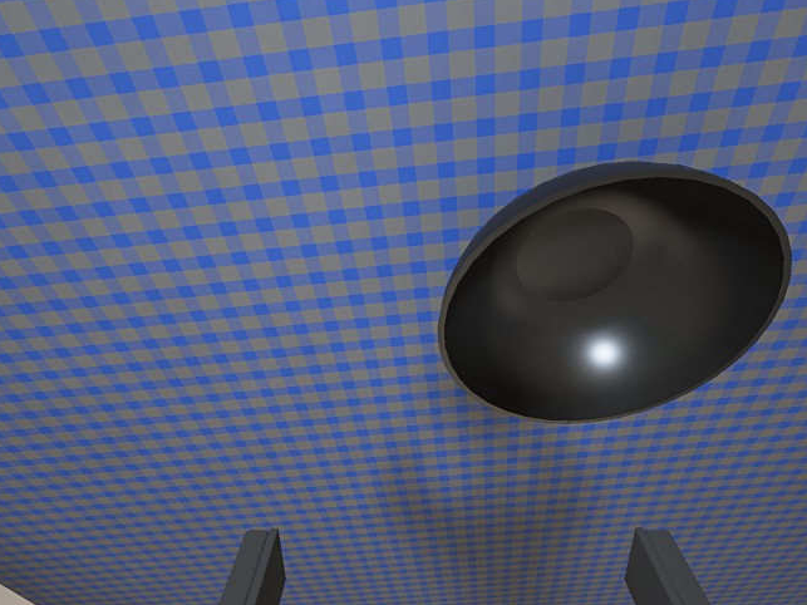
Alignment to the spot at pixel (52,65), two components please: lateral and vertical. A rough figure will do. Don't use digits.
Six inches left and four inches up.
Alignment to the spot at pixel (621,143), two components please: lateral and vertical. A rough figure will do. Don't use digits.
Three inches right and three inches up.
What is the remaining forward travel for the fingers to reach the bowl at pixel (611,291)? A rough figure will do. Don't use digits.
Seven inches.
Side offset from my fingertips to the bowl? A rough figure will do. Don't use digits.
Four inches right.
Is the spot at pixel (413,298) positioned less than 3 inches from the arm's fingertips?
No.
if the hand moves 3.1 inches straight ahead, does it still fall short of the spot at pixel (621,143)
Yes.
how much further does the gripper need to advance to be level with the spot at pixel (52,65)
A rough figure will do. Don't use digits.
Five inches.
